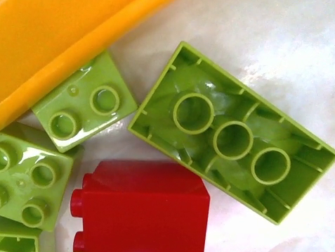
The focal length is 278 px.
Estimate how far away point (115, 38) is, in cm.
7.4
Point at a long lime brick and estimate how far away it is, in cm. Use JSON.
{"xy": [234, 134], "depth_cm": 10.0}
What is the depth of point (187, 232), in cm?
8.4
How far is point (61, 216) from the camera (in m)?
0.124
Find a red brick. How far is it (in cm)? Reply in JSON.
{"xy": [142, 222], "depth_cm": 8.4}
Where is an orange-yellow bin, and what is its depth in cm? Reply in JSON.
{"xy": [13, 46], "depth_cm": 6.6}
